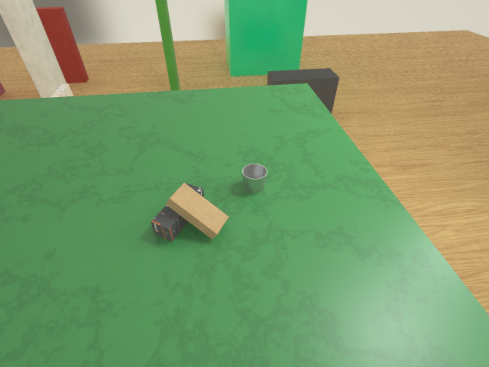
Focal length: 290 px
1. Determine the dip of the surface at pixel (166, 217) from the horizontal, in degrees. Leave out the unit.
0
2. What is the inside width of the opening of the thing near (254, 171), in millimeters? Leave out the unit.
44
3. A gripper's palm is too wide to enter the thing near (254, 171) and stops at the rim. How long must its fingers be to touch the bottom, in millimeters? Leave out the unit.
34
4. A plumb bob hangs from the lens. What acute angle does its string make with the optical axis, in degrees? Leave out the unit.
49
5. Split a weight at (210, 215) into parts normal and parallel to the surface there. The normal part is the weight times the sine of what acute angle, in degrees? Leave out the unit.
60
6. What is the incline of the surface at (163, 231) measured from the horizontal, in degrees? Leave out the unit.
89
